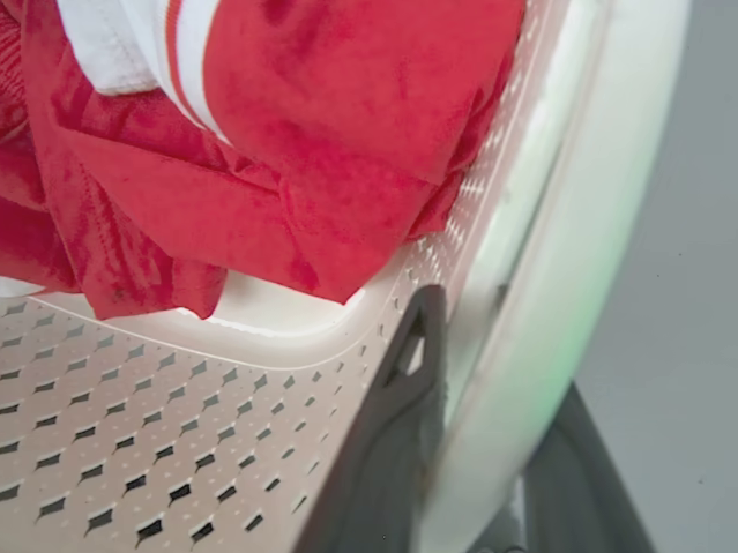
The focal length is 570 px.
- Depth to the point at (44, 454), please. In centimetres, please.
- About 19.3 cm from the camera.
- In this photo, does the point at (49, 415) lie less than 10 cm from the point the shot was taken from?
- nope
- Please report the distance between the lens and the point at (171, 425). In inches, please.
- 8.3 in or so.
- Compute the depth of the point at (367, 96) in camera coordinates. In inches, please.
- 5.6 in from the camera.
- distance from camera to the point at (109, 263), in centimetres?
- About 20.7 cm from the camera.
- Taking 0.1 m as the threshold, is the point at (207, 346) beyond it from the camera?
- yep
